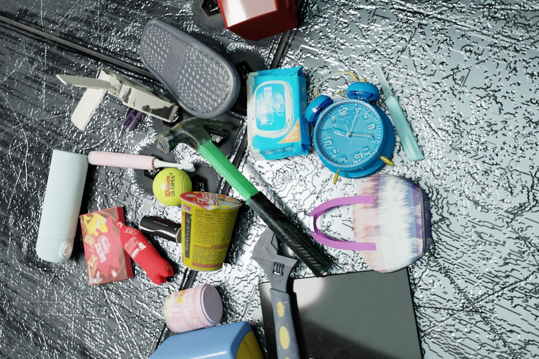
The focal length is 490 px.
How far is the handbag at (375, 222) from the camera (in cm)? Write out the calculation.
Opposite edges: (312, 222), (430, 222)
True size ≈ 17.1 cm
Size in the image = 430 − 312 = 118 px
Distance = focal length × true size / size in the image = 490 × 17.1 / 118 = 71.0 cm
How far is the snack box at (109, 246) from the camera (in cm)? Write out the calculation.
Opposite edges: (100, 210), (111, 282)
True size ≈ 13.4 cm
Size in the image = √((111 − 100)² + (282 − 210)²) = 73 px
Distance = focal length × true size / size in the image = 490 × 13.4 / 73 = 89.9 cm
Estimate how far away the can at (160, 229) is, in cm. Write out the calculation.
Opposite edges: (139, 221), (181, 234)
True size ≈ 7.6 cm
Size in the image = √((181 − 139)² + (234 − 221)²) = 44 px
Distance = focal length × true size / size in the image = 490 × 7.6 / 44 = 84.6 cm
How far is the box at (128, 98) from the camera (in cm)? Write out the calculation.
Opposite edges: (71, 115), (178, 106)
True size ≈ 17.6 cm
Size in the image = √((178 − 71)² + (115 − 106)²) = 107 px
Distance = focal length × true size / size in the image = 490 × 17.6 / 107 = 80.6 cm
